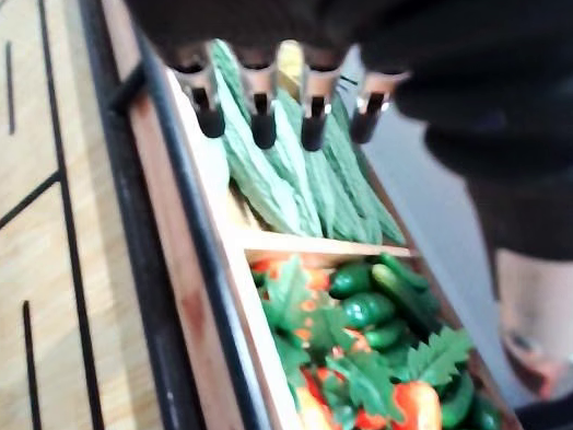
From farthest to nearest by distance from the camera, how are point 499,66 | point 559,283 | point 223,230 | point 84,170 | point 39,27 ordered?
1. point 39,27
2. point 84,170
3. point 223,230
4. point 559,283
5. point 499,66

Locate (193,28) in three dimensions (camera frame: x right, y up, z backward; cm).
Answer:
(-2.0, 4.1, -7.5)

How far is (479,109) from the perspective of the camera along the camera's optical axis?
0.192 feet

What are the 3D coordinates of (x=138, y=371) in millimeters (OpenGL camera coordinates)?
(-102, -108, -230)

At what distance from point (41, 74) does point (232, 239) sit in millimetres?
321

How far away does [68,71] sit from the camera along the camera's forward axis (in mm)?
349

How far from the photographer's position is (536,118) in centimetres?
5.6

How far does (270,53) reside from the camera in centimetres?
9.7

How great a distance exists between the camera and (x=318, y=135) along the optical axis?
15.9 centimetres

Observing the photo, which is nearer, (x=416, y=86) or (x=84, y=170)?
(x=416, y=86)

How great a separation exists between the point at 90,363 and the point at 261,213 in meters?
0.179

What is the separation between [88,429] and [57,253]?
0.146 m

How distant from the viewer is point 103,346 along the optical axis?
0.249 metres

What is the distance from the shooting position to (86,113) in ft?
1.048

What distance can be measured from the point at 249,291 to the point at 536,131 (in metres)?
0.183

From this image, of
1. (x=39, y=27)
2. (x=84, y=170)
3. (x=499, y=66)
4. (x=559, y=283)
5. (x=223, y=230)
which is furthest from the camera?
(x=39, y=27)

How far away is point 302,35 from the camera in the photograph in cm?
6.8

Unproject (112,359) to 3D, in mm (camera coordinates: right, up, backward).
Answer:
(-126, -105, -242)

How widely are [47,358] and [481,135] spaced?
1.119 feet

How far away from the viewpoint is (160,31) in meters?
0.077

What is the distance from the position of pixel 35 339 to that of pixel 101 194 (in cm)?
13.6

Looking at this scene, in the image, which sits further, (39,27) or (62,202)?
(39,27)
